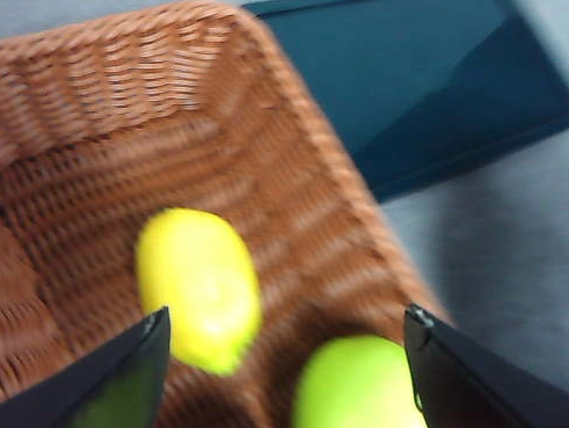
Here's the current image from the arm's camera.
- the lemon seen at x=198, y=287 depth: 24 cm.
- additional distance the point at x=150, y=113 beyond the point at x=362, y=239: 4 cm.
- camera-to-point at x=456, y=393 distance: 10 cm.
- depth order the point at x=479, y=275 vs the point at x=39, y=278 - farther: The point at x=479, y=275.
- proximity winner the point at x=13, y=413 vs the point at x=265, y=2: The point at x=13, y=413.
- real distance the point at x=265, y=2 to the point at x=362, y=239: 21 cm.
